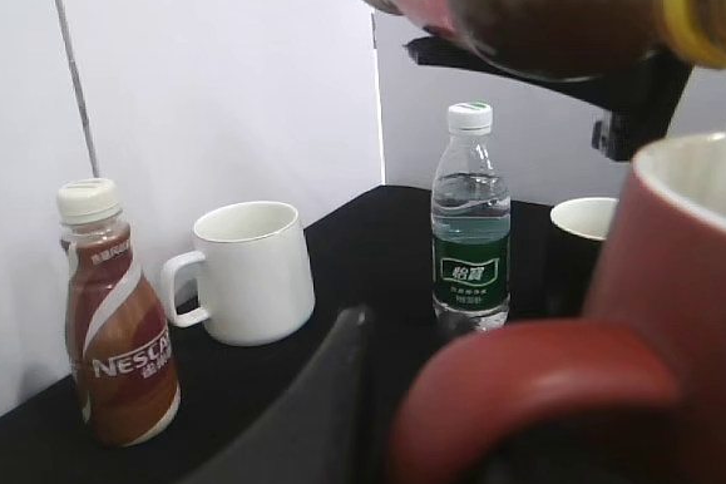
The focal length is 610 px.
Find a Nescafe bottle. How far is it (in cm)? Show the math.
Location: (113, 322)
Endpoints: (86, 179), (138, 443)
Span in the image = √((138 - 86)² + (443 - 179)²) = 269 px
Actual span ≈ 16.3 cm
Distance from the camera = focal length × actual span / span in the image = 610 × 16.3 / 269 = 37.0 cm
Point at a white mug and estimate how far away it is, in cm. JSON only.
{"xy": [251, 272], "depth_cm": 46.4}
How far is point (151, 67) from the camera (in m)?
0.496
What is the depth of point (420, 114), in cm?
79.1
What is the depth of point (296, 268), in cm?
49.1
